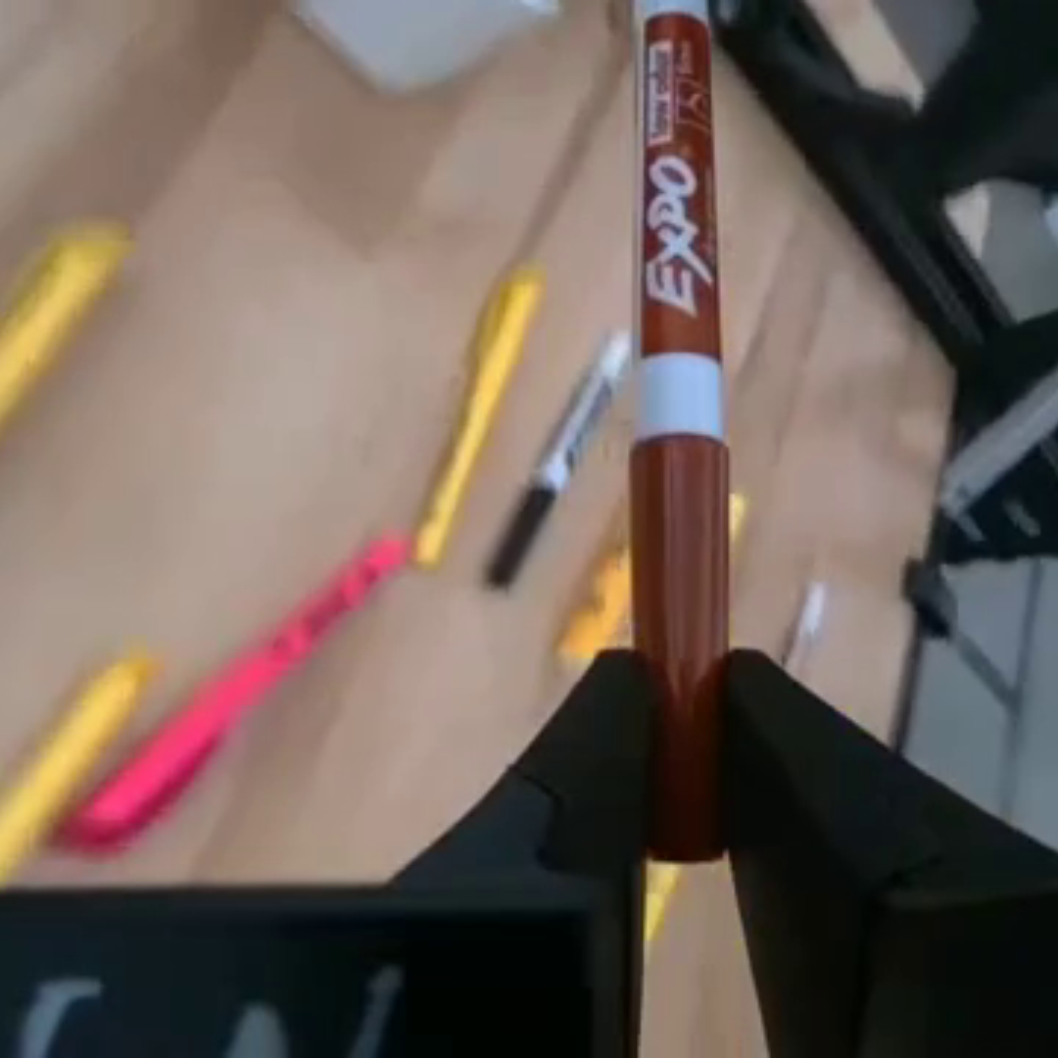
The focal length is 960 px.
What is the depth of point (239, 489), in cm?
29.8
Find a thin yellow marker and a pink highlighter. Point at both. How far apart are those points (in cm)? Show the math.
Thin yellow marker: pixel (86, 251), depth ≈ 26.7 cm
Pink highlighter: pixel (145, 783), depth ≈ 26.0 cm
Offset in the image plane ≈ 15.0 cm
Depth offset = 26.7 − 26.0 = 0.7 cm
Distance = √(offset in the image plane² + depth offset²) = √(15.0² + 0.7²) = 15.0 cm
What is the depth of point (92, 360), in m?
0.273
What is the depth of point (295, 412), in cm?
31.5
